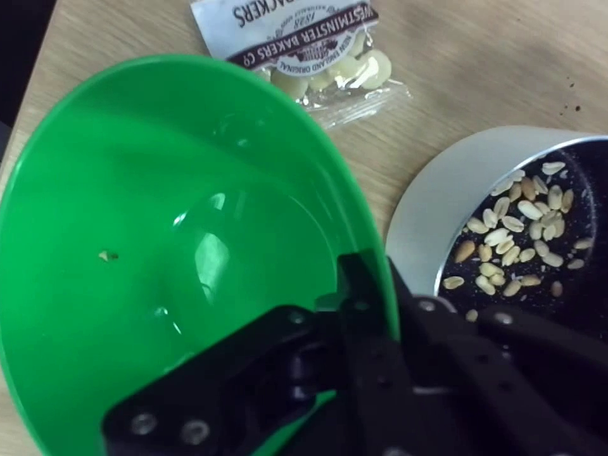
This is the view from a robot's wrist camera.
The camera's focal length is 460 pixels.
**Question:** farther from camera: pixel (591, 114) than the green bowl at (158, 228)?
**Answer:** Yes

**Question:** Length of the straight line joining pixel (591, 114) and pixel (333, 425), in mm?
**Answer:** Roughly 326 mm.

**Question:** Identify whichever of pixel (443, 74) and pixel (415, 306) lies farther from the camera.
**Answer:** Pixel (443, 74) is the more distant one.

**Question:** Report the point-to-point distance between pixel (291, 38) and the green bowl at (158, 228). I need it in mm.
**Answer:** I get 130 mm.

**Question:** What is the Euclidean distance between pixel (443, 74) and pixel (415, 306), in mm?
**Answer:** It's about 212 mm.

**Question:** Which is the more distant of pixel (535, 413) and pixel (291, 38)?
**Answer:** Pixel (291, 38), I'd say.

